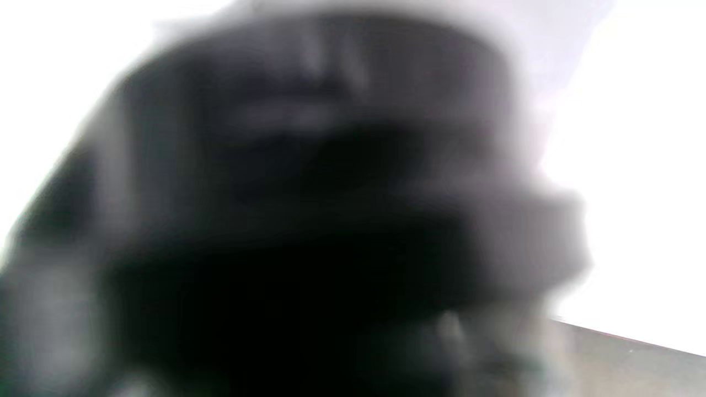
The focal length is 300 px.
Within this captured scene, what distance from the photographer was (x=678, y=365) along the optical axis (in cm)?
33.9

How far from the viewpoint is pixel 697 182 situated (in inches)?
5.97
